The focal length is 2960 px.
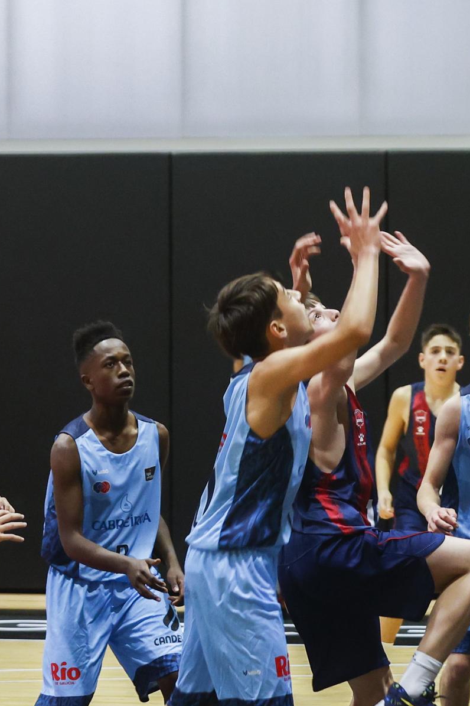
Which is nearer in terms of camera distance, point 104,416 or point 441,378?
point 104,416

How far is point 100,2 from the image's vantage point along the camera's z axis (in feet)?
62.6

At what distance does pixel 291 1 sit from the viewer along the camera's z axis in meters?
18.8

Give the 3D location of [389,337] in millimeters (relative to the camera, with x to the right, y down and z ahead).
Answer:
(453, -47, 8665)

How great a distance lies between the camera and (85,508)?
9.39 metres

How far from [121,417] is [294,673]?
4412mm

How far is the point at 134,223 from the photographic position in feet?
60.3

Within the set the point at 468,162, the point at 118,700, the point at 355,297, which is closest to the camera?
the point at 355,297

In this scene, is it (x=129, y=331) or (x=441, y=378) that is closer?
(x=441, y=378)

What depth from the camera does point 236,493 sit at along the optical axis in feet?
23.5

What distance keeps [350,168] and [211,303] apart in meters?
1.21

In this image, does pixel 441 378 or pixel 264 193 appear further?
pixel 264 193

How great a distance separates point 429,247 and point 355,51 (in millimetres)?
1480

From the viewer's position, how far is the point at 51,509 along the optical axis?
31.2 ft

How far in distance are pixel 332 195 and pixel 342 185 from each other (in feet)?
0.30

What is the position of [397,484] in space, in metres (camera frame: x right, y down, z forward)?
(0.94, 0.77, 17.24)

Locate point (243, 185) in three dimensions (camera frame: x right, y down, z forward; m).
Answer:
(0.05, -1.03, 18.23)

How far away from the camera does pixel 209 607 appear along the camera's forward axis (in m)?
7.12

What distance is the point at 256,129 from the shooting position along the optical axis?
18.8 meters

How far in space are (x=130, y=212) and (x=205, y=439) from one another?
4.90ft

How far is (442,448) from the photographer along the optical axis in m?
10.0

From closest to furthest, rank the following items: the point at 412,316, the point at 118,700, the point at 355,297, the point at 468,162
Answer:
the point at 355,297, the point at 412,316, the point at 118,700, the point at 468,162

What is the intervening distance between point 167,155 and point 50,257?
1006 mm
